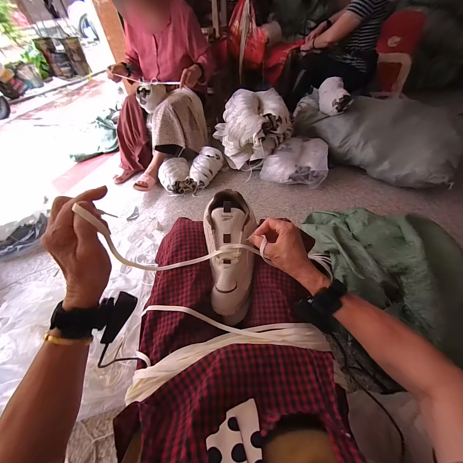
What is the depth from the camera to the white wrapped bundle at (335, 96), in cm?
129.7
